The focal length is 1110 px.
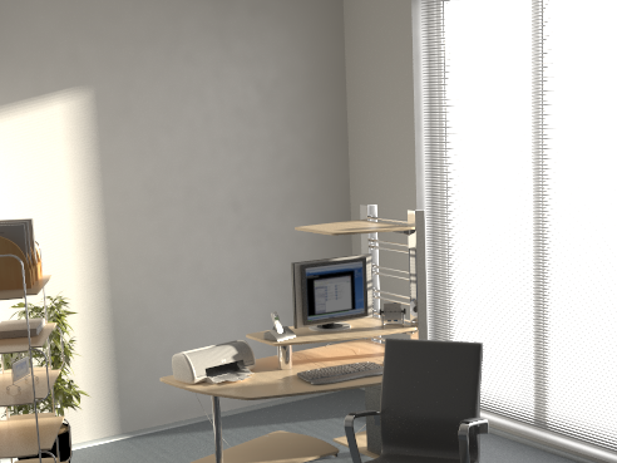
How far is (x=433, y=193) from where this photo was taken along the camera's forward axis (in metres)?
7.75

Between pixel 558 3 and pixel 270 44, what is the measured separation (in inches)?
87.2

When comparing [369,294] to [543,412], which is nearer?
[369,294]

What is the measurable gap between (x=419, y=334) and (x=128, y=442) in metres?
2.24

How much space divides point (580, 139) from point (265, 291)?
104 inches

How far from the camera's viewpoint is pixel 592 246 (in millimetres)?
6430

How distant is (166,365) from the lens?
7.64 m

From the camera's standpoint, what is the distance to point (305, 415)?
25.6ft

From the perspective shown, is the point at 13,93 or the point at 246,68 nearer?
the point at 13,93

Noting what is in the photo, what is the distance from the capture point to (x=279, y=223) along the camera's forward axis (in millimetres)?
8036

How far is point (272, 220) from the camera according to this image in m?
8.00

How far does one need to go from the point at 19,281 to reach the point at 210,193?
253 cm

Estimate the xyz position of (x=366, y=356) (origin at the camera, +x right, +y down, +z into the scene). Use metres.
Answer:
(0.34, 0.72, 6.39)

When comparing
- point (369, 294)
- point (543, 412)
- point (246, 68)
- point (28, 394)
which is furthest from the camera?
point (246, 68)

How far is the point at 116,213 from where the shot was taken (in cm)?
735

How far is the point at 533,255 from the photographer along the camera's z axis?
22.5 feet

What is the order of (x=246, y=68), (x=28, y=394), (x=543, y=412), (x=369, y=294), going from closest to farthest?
1. (x=28, y=394)
2. (x=369, y=294)
3. (x=543, y=412)
4. (x=246, y=68)

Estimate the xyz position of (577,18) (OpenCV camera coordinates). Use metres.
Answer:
(1.58, -1.25, 6.53)

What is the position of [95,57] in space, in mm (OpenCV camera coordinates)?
(-1343, -1099, 7204)

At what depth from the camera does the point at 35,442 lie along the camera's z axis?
212 inches

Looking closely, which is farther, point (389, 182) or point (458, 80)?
point (389, 182)

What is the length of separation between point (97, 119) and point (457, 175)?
241cm

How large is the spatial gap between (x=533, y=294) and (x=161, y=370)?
2.57 m
